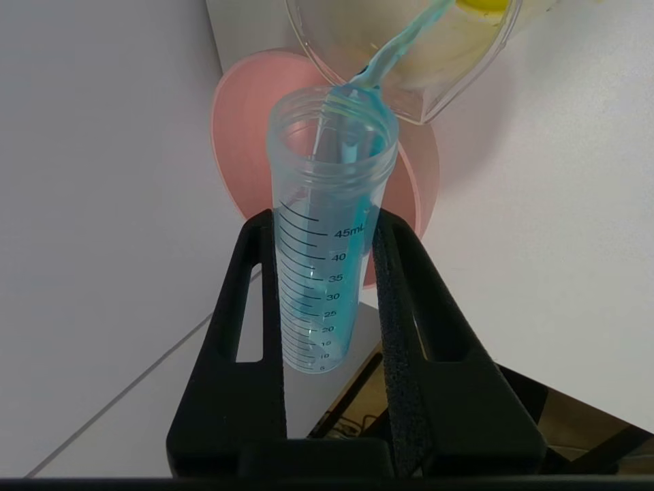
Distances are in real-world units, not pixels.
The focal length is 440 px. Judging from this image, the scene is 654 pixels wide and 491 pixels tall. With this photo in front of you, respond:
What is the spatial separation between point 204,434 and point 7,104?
0.831 feet

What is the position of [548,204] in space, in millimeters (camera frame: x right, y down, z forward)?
(126, -24, 261)

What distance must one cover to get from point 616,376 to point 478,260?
0.370 feet

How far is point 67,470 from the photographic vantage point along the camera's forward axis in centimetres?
33.4

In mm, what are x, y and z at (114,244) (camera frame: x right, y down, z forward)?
(-158, -1, 313)

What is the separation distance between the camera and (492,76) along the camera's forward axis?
0.238 metres

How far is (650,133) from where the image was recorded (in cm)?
21.3

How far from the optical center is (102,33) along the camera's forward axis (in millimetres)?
261

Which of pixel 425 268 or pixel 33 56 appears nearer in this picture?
pixel 425 268

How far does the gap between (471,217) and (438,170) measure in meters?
0.075

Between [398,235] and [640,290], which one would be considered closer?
[398,235]

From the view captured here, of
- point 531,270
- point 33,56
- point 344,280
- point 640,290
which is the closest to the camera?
point 344,280

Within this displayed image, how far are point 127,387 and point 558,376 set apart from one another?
34.0 centimetres

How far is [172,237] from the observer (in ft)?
1.166

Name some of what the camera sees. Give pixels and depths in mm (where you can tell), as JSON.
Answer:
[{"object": "beaker", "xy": [442, 75]}, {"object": "graduated tube", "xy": [327, 226], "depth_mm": 113}, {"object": "pink bowl", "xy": [238, 136], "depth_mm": 287}]

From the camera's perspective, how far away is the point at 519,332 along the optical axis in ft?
1.083

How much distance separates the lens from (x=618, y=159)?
227 mm

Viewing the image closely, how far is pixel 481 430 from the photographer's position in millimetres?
69
